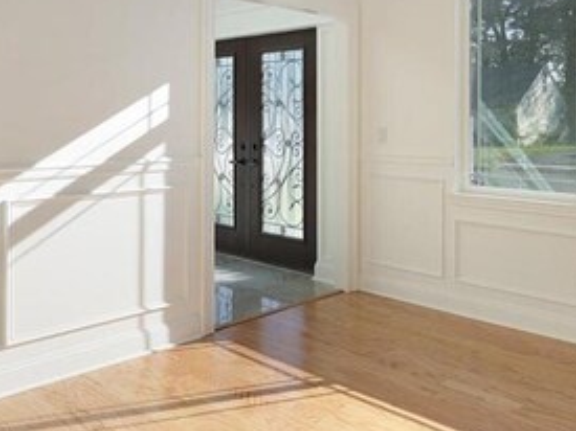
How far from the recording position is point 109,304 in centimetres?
374

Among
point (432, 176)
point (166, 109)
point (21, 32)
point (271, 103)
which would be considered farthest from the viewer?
point (271, 103)

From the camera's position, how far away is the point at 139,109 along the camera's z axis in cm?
374

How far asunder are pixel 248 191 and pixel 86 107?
119 inches

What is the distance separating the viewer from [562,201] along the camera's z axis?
393 centimetres

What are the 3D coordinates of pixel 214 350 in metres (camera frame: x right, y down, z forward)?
(-0.39, 0.74, 3.93)

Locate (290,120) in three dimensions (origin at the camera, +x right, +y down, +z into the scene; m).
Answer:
(0.03, -0.85, 5.95)

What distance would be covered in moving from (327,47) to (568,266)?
239 centimetres

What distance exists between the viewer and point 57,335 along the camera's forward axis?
3.55 metres

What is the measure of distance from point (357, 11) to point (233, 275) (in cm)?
241

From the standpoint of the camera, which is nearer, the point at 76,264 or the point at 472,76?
the point at 76,264

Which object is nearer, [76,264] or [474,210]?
[76,264]

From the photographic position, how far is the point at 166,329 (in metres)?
4.00

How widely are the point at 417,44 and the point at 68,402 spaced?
3.05m

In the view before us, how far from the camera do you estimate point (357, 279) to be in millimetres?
5151

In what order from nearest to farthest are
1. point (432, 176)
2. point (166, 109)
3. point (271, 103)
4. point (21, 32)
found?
1. point (21, 32)
2. point (166, 109)
3. point (432, 176)
4. point (271, 103)

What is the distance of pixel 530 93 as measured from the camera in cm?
409

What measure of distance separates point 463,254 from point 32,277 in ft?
8.52

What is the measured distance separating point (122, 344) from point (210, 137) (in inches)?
49.1

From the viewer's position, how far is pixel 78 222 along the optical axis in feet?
11.7

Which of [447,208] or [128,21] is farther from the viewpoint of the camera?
[447,208]

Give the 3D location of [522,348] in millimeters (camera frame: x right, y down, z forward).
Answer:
(1334, 745, 3799)

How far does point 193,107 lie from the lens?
3986 mm
